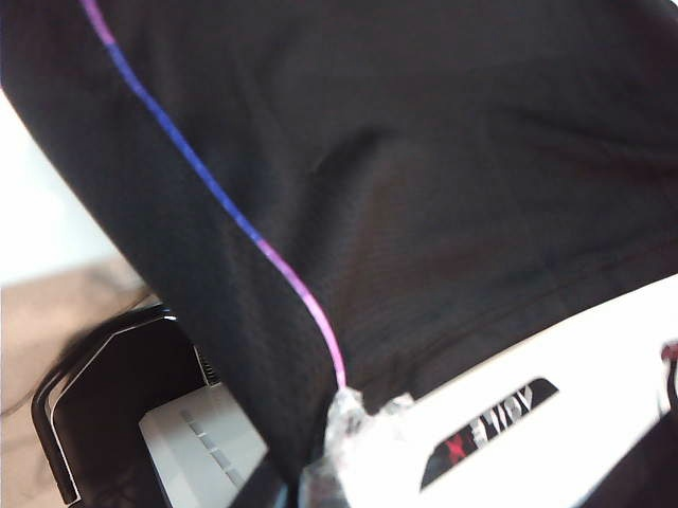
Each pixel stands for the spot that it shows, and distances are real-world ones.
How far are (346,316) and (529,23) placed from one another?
0.25m

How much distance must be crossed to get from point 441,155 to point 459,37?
82mm

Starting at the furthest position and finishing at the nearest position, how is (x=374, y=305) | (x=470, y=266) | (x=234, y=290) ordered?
(x=470, y=266) → (x=374, y=305) → (x=234, y=290)

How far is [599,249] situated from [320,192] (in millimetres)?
192

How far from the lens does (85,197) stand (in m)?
0.15

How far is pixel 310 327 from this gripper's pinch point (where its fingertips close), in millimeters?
52

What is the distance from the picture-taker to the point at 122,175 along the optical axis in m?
0.15

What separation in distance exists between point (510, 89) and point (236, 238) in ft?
0.69

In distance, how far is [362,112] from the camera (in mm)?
216

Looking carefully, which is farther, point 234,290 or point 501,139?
point 501,139

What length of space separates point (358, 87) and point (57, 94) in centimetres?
12.0

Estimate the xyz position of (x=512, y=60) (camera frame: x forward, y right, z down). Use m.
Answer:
(0.291, 0.099, -0.117)

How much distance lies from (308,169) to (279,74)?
0.04 m

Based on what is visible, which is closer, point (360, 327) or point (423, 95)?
point (360, 327)

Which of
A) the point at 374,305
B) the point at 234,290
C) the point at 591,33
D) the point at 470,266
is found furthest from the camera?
the point at 591,33

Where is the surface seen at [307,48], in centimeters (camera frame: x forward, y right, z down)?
(21.3, -1.8, -9.2)

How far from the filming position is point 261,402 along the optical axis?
12.6 cm

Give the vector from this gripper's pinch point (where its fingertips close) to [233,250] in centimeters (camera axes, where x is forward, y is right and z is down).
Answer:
(5.1, -2.6, -3.9)

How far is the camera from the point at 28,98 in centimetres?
15.8

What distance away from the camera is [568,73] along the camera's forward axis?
12.18 inches

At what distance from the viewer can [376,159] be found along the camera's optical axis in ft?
0.68

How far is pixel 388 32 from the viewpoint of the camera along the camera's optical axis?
24.4cm

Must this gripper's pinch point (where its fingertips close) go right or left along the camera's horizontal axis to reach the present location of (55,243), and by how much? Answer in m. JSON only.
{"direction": "left", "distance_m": 0.099}

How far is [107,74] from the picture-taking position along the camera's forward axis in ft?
0.55

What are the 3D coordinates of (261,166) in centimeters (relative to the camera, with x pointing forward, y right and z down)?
(17.5, -3.2, -3.2)

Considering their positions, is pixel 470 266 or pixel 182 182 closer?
pixel 182 182
